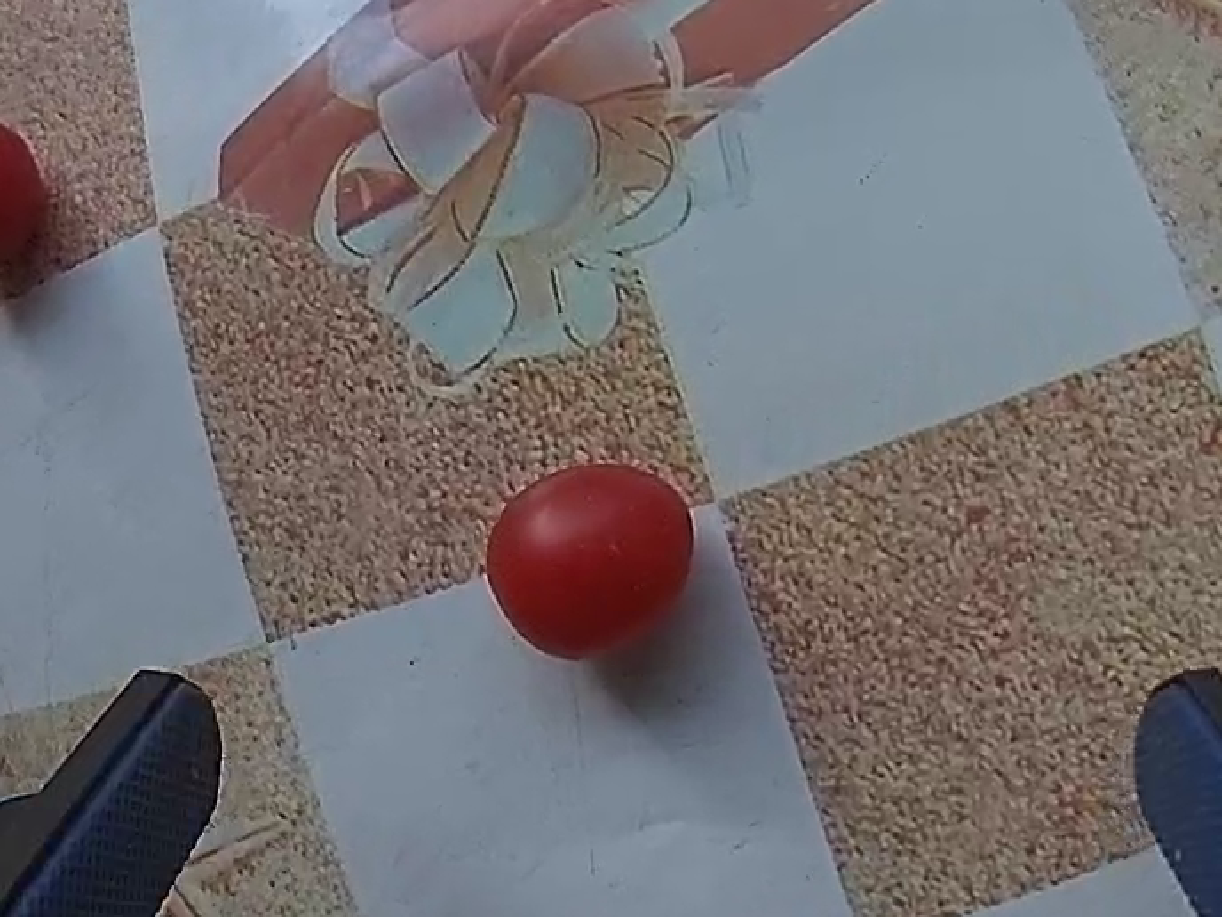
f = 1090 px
true width of the red tomato at (587,557)	2.4 centimeters.
